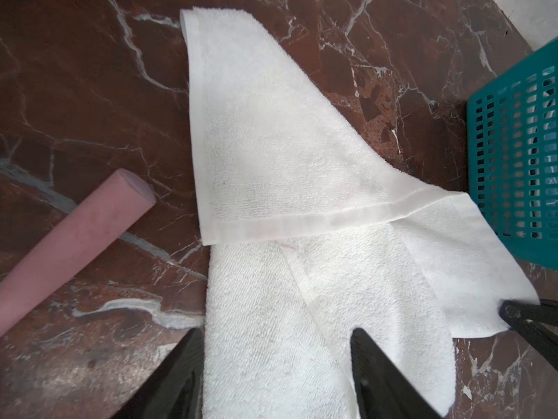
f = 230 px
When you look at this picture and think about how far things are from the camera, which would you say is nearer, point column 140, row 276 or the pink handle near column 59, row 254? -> The pink handle near column 59, row 254 is nearer.
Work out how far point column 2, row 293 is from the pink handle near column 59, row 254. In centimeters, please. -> Roughly 2.9 centimeters in a straight line.
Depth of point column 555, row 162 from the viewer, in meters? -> Maybe 0.236 meters.
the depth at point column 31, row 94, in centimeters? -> About 13.2 centimeters from the camera.
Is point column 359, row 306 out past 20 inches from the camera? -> no
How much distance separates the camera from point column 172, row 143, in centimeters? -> About 16.4 centimeters.
